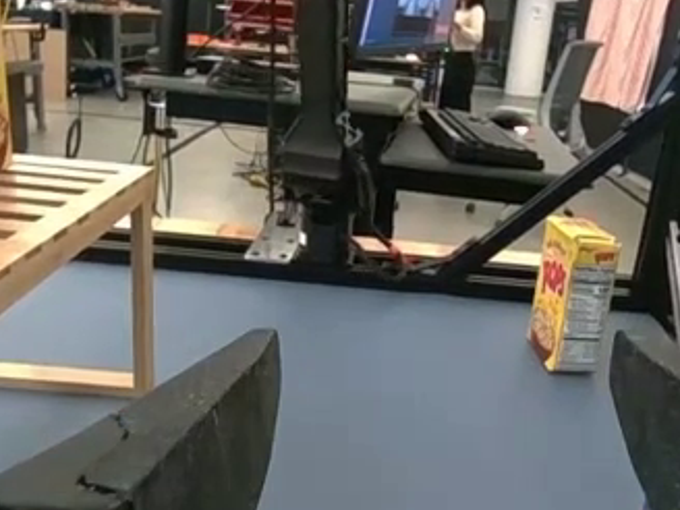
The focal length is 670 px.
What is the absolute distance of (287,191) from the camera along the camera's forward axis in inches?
28.78

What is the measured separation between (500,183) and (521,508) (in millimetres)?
723

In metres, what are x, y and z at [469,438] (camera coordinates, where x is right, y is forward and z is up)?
(0.093, 0.477, -0.131)

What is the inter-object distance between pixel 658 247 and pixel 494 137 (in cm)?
53.7

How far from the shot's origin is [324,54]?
0.637 meters

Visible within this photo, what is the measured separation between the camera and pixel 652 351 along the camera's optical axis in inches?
3.60

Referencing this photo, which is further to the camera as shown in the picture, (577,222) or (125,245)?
(125,245)

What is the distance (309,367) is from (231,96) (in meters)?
0.676

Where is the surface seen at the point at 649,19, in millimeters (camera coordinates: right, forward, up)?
(2442, 5060, 1850)

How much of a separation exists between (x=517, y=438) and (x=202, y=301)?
32.9 centimetres

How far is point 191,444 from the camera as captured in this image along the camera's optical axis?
0.238ft

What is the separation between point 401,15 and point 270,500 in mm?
900

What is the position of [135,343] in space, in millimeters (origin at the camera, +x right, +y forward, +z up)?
(-144, 490, -62)

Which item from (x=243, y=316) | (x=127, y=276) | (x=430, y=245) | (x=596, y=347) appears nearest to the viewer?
(x=596, y=347)

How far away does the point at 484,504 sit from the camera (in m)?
0.414

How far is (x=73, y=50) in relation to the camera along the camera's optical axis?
5489 millimetres

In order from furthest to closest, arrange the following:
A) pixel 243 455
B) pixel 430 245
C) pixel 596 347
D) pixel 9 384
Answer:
pixel 430 245
pixel 596 347
pixel 9 384
pixel 243 455

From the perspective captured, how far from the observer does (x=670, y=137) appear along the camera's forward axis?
652 millimetres

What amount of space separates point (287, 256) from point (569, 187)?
309 mm

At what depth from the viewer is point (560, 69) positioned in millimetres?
3453

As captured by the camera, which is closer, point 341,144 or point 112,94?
point 341,144

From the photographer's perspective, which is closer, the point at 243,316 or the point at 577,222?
the point at 577,222

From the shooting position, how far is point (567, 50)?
11.243ft
